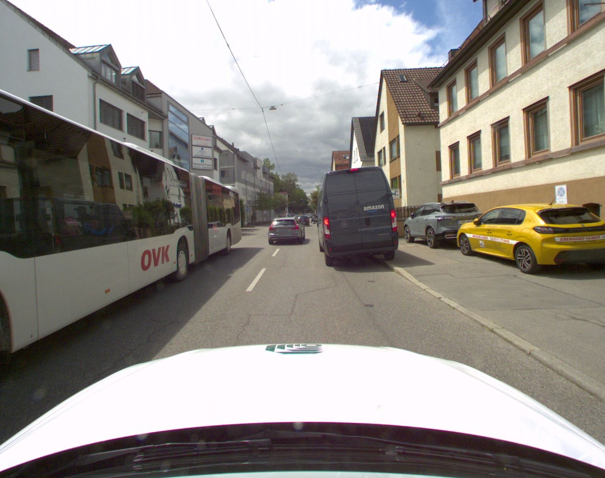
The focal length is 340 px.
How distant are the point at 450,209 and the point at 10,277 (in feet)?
37.6

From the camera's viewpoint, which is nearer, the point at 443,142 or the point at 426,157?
the point at 443,142

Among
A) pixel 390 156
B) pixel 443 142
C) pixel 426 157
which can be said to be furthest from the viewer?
pixel 390 156

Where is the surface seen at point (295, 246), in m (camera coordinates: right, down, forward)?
(-0.39, 0.31, 17.01)

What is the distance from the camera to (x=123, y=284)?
545 cm

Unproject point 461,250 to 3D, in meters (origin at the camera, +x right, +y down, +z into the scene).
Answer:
(4.78, 0.31, 10.62)

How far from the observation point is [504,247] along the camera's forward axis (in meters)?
8.35

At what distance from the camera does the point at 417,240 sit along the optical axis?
50.5 feet

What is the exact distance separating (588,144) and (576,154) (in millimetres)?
514

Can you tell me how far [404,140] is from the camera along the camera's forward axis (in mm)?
22974

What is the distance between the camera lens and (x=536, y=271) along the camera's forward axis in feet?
24.9

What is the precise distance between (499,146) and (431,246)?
4.39 metres

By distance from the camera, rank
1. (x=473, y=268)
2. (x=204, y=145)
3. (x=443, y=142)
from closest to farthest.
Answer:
(x=473, y=268) → (x=443, y=142) → (x=204, y=145)

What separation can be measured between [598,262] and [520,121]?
5.48 m

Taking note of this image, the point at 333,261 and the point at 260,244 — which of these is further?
the point at 260,244

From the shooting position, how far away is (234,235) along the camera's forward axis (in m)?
15.5

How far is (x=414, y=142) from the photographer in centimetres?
2287

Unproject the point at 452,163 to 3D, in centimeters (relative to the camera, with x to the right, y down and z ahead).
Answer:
(703, -354, 1627)

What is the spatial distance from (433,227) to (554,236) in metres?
4.87

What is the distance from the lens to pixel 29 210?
366cm

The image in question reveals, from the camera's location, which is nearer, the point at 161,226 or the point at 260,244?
the point at 161,226

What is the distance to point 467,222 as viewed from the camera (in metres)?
10.1

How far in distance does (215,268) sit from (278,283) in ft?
11.0
